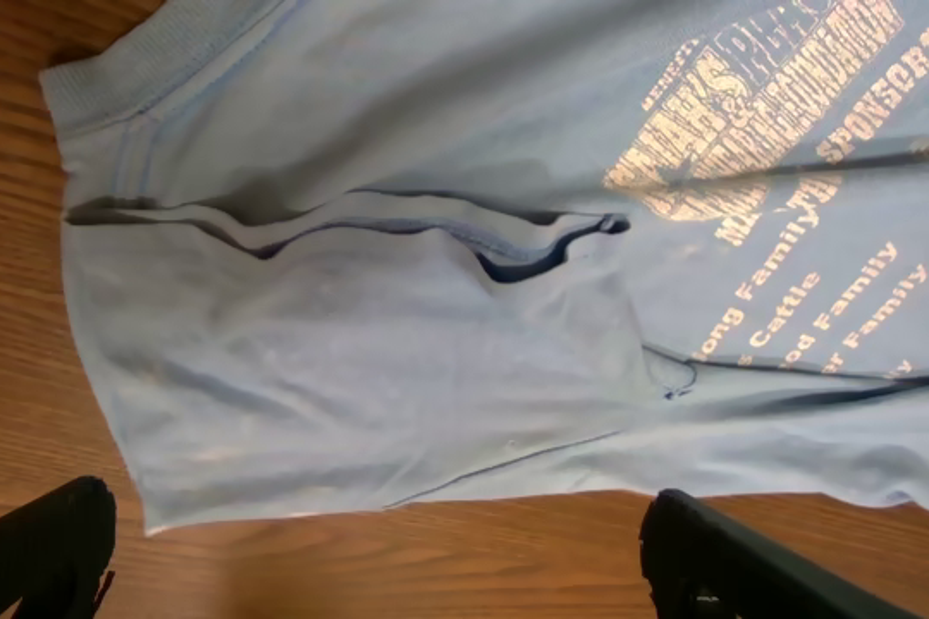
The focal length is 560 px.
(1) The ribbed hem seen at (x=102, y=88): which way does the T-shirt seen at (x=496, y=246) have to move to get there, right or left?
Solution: left
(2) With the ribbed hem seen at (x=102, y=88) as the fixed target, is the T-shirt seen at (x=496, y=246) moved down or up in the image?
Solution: up
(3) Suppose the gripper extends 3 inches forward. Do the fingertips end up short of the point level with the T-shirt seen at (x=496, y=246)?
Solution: yes
